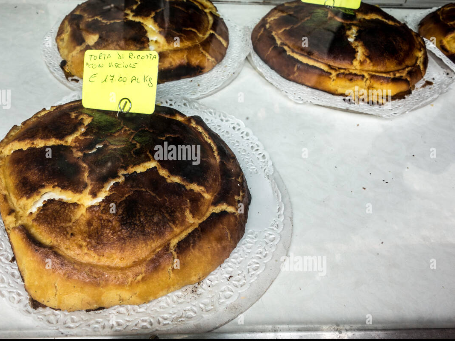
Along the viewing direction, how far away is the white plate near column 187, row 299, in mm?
436 millimeters
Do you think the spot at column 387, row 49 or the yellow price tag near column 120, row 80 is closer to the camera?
the yellow price tag near column 120, row 80
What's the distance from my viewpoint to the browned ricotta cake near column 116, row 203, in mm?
440 millimeters
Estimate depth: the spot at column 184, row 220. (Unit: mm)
450 millimeters
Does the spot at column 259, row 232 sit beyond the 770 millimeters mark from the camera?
no
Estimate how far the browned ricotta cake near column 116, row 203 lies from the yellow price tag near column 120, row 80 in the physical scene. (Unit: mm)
133 millimeters
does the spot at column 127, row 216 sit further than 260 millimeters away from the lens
yes
